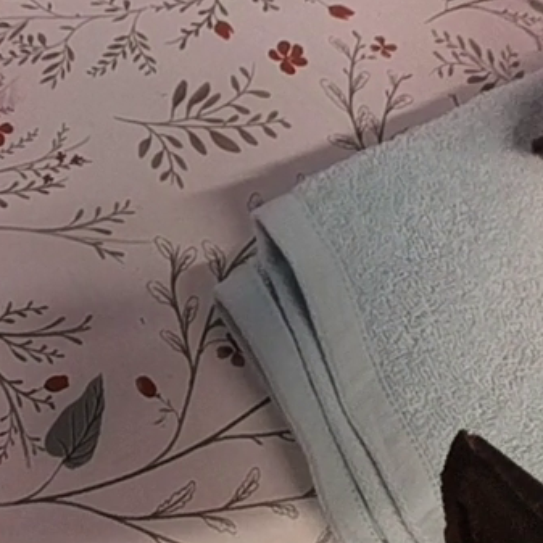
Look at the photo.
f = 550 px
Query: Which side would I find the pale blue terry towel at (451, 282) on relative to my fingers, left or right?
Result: right
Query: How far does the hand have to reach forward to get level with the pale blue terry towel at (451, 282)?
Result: roughly 9 centimetres
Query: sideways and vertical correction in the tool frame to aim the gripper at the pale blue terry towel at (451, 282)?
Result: right 8 centimetres; down 2 centimetres
